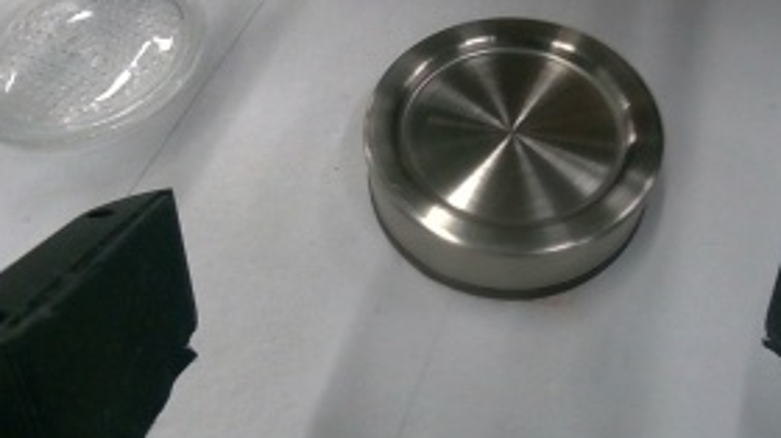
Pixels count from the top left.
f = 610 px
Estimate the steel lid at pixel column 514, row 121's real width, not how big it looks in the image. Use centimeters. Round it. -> Around 7 cm.
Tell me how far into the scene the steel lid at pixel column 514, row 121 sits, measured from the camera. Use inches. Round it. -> Around 6 in.
